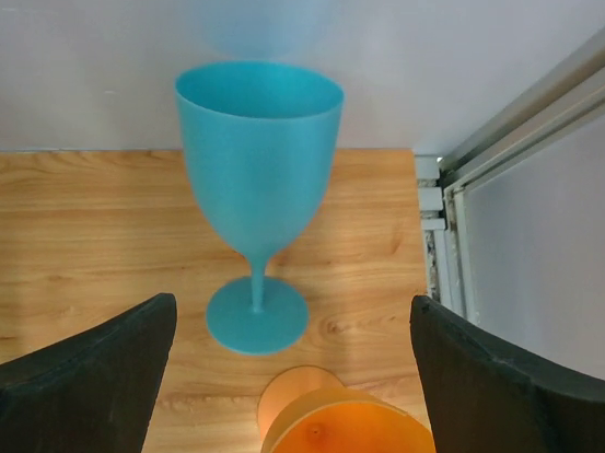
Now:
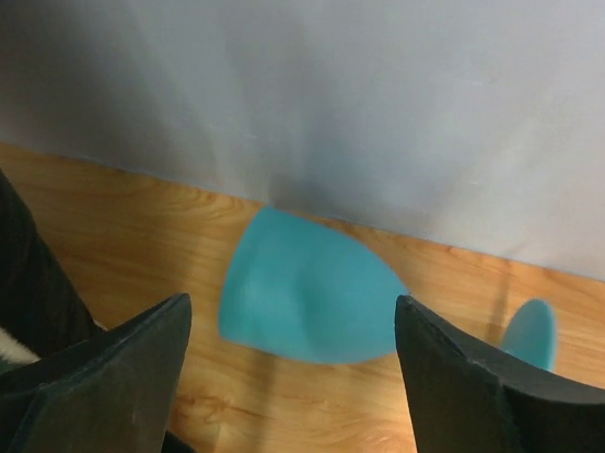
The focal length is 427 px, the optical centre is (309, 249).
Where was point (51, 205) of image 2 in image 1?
out of view
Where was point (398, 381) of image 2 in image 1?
[129, 272]
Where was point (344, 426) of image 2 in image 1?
[91, 321]
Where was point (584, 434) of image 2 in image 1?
on the gripper
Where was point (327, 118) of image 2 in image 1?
out of view
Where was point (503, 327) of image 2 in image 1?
hidden
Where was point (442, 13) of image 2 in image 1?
out of view
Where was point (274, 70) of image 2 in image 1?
out of view
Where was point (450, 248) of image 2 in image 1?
[151, 152]
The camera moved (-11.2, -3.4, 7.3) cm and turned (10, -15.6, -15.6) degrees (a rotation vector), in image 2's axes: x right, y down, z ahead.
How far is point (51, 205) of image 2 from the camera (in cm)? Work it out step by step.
Match in image 1: out of view, so can't triangulate
Depth by eye: about 33.1 cm
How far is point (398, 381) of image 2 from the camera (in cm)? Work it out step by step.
Match in image 1: (129, 272)
Lens distortion: small
Without the rotation = (129, 272) rotated by (-10, 15.6, 15.6) degrees = (243, 311)
Shift in x = 243 - 398 = -155 px
Pixels from centre = 243 - 309 = -66 px
Depth = (focal length * move right - pixels from centre * move ahead) / shift = (427 * (-11.2) - (-66) * 7.3) / (-155) = (-4782.4 - (-481.8)) / (-155) = -4300.6 / (-155) = 27.7 cm
